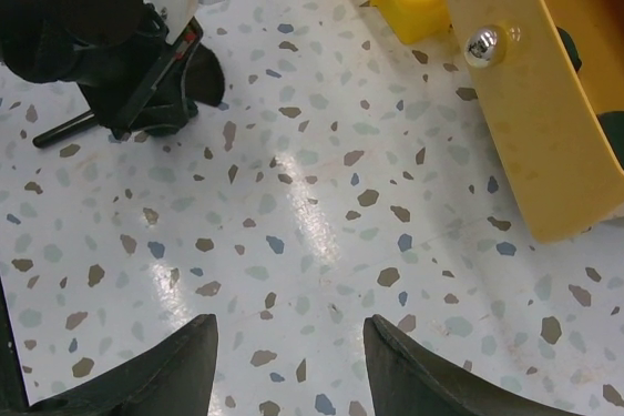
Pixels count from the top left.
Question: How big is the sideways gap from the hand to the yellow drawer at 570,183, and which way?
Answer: I need to move sideways to line up with the yellow drawer at 570,183, and the move is 13.7 centimeters right.

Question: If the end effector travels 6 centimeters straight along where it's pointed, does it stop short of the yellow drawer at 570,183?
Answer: Yes

